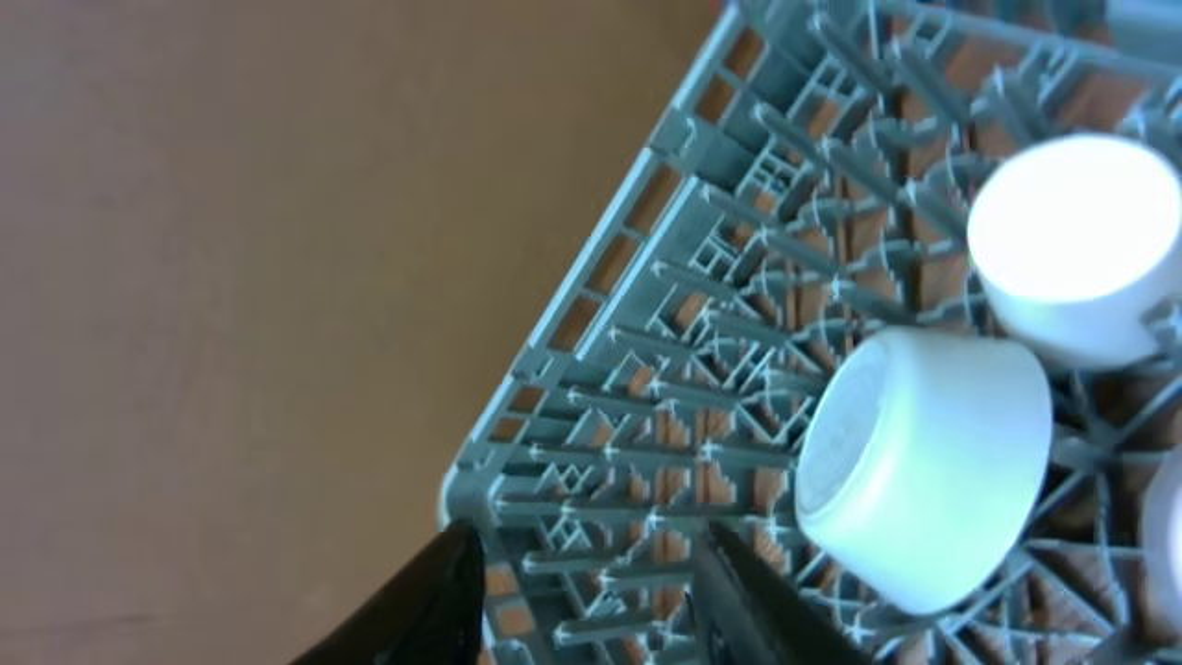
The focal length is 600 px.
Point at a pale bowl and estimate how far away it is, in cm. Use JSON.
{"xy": [924, 464], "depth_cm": 23.0}
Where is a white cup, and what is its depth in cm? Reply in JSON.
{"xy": [1081, 242], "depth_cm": 19.7}
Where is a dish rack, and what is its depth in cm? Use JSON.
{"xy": [610, 396], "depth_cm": 46.3}
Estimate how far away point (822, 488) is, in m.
0.258
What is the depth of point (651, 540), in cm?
43.9
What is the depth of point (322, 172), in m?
0.374
